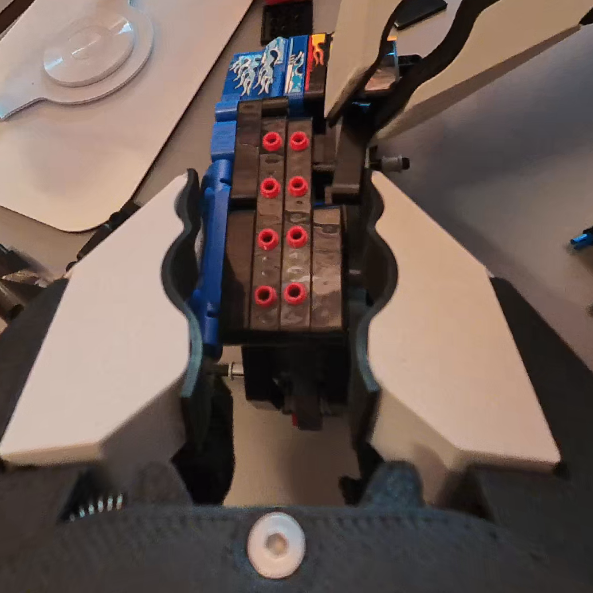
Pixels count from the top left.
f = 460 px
Input: Is the lego model @ (283,234) at less than 3.7 in from the camera?
Output: no
Input: How far from the camera would you say pixel (257,137) is in inches? Just the number.
Output: 5.4
Input: Which has the larger distance to the camera, pixel (179,273) or pixel (71,144)?
Output: pixel (71,144)
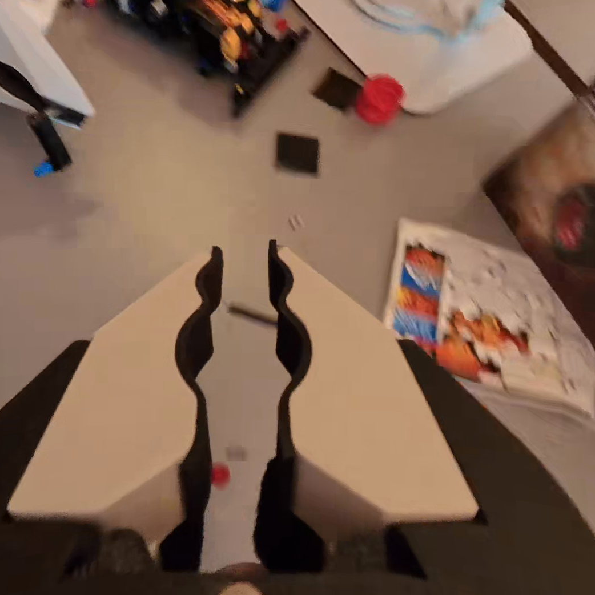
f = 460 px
Input: Is pixel (343,265) at less than 20 in from the camera?
Output: yes
Input: How far from the camera would you say pixel (484,55) is in inches? Just the number.
Output: 16.3
Input: Which has the larger distance to the camera, pixel (494,435) or pixel (525,242)?
Output: pixel (525,242)
